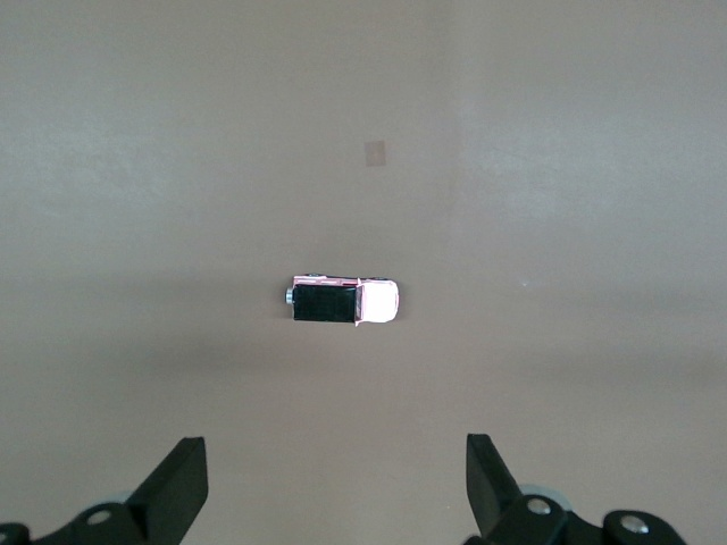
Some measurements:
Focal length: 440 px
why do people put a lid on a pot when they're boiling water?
it keeps the heat in so the water boils faster.
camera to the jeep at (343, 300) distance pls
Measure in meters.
0.500
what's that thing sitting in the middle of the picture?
a toy jeep
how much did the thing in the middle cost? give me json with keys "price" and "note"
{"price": null, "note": "can't tell the price from a photo"}
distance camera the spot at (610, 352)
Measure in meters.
0.565
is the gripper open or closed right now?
open
